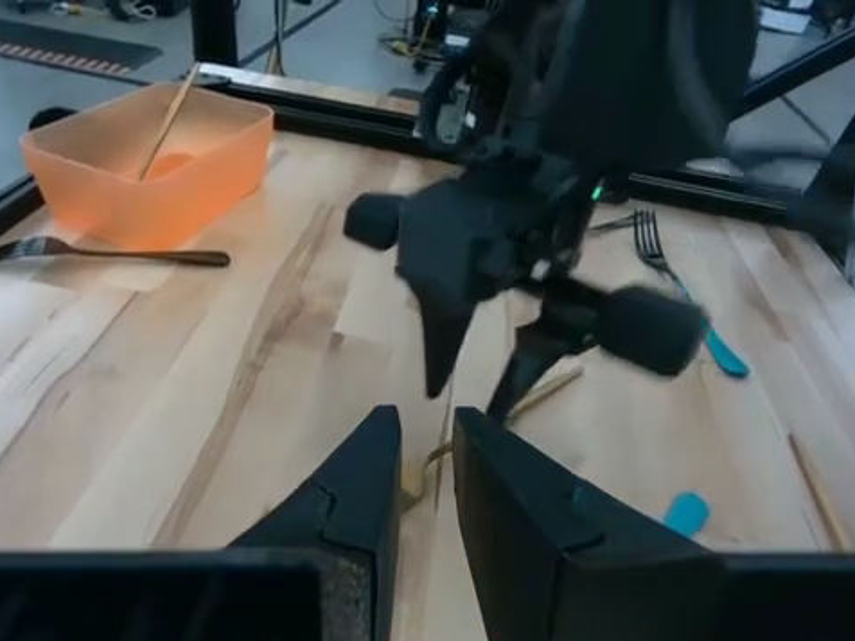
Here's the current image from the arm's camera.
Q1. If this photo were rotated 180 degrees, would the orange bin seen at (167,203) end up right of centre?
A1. yes

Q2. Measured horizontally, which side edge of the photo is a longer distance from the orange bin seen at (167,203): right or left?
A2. right

